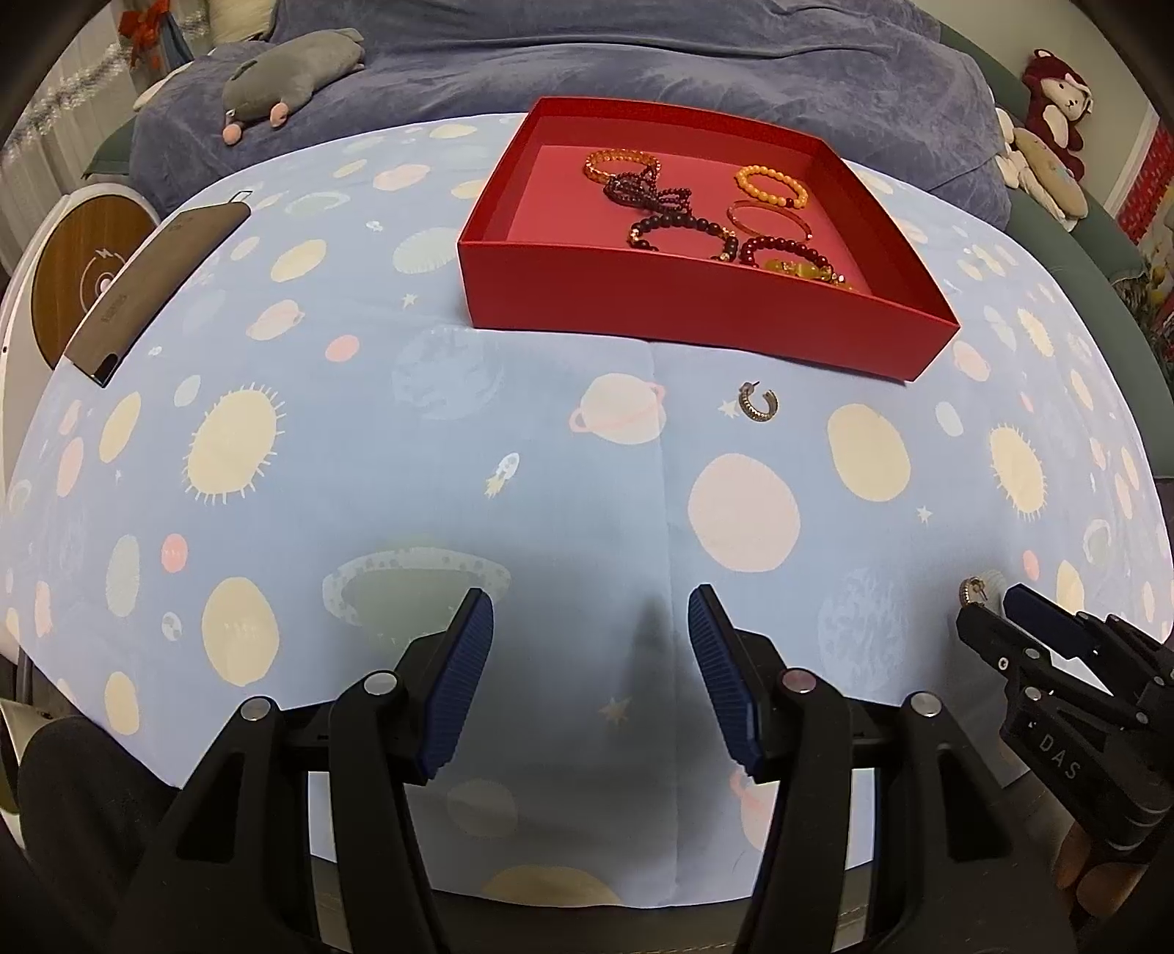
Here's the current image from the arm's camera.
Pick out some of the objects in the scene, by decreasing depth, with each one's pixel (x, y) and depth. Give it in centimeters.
- orange bangle: [651, 164], 29.0 cm
- black bead bracelet: [629, 189], 25.3 cm
- black bead bracelet: [635, 239], 23.2 cm
- red box: [541, 247], 15.8 cm

